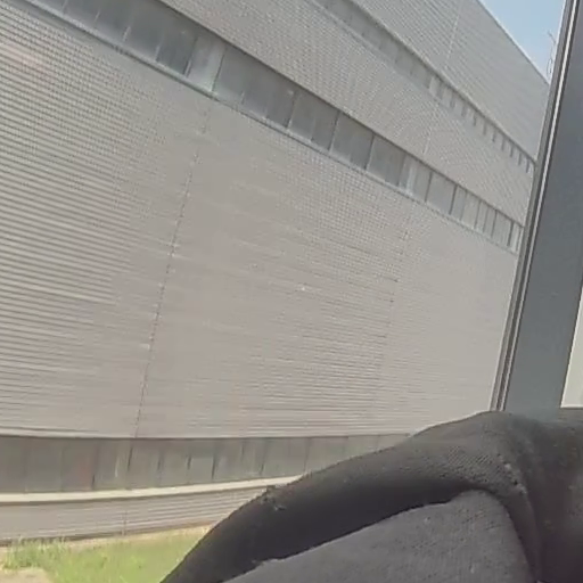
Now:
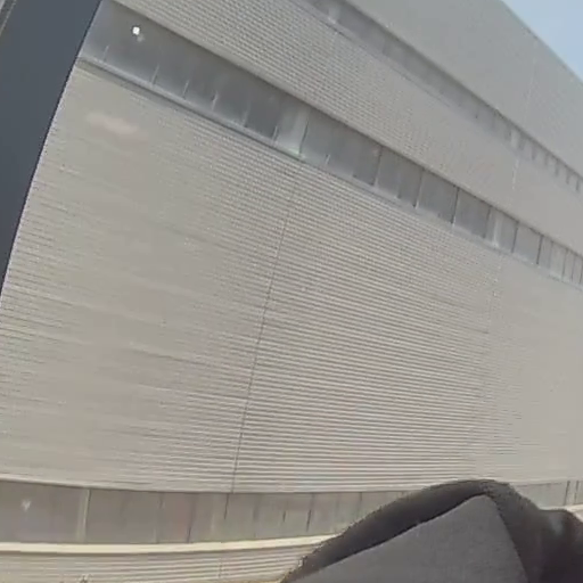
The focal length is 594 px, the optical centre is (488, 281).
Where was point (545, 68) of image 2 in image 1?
[456, 21]
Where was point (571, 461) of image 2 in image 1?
[463, 404]
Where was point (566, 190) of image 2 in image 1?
[469, 142]
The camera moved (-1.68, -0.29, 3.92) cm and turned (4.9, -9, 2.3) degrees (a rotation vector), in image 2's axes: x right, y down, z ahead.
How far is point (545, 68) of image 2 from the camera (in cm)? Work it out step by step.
In image 1: (456, 21)
Lens distortion: too large to triangulate
Depth by eye ≈ 122.9 cm
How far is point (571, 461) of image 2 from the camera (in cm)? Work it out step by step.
In image 1: (463, 404)
Lens distortion: small
Without the rotation = (463, 404) rotated by (-4.9, 9, -2.3) degrees = (563, 458)
Disparity in x = 563 - 571 = -8 px, too small to triangulate
Depth by eye ≈ 132.5 cm
